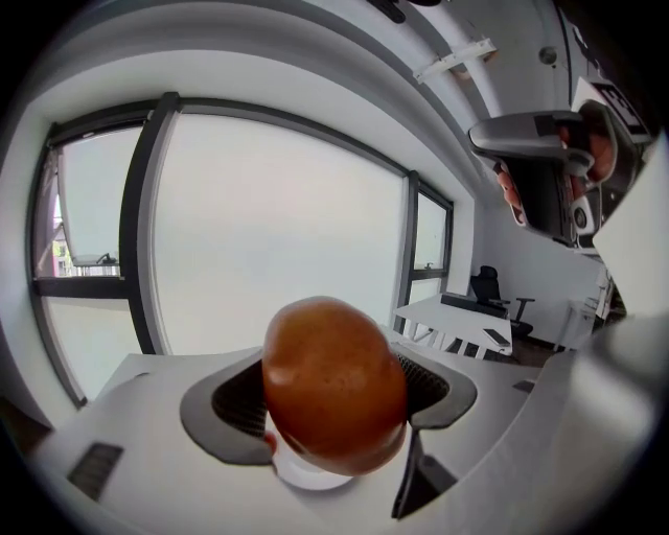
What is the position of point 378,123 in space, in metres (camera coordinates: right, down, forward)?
(0.229, -0.768, 0.649)

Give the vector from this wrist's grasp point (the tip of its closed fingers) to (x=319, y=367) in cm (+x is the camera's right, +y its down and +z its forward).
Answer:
(-1.4, -1.6, -5.6)

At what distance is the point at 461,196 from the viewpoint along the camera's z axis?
1.384 metres

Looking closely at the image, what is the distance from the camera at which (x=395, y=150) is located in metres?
0.875

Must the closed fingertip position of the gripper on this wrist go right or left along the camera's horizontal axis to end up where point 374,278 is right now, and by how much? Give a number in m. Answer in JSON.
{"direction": "right", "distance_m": 0.286}

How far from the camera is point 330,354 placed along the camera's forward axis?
5.5 cm

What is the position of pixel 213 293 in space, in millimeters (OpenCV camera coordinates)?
(-562, 114, 622)

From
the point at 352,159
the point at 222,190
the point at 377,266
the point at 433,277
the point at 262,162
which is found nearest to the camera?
the point at 222,190

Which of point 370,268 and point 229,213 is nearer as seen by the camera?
point 229,213

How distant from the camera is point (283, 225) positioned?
756 millimetres

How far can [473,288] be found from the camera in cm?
160.9

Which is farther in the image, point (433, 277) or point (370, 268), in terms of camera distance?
point (433, 277)

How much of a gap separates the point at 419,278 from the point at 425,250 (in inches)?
11.89

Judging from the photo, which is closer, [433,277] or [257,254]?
[257,254]

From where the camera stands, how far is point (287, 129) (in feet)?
2.166

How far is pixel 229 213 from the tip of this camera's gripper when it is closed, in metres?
0.759

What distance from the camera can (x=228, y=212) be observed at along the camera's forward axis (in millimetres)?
609

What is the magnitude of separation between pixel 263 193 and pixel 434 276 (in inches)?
67.83

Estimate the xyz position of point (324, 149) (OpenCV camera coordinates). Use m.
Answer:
(-0.064, -0.694, 0.797)

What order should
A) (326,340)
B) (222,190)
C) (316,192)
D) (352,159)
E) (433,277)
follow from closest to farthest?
(326,340)
(222,190)
(316,192)
(352,159)
(433,277)

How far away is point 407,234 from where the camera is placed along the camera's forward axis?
1.230m

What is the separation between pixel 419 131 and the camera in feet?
2.344

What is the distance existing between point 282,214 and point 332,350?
2.610ft

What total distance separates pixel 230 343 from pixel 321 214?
2.785 feet

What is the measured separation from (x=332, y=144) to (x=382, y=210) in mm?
561

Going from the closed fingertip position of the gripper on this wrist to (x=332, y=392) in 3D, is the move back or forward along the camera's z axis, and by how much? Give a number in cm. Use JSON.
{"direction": "back", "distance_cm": 5.9}

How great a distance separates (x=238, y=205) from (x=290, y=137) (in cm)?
45.9
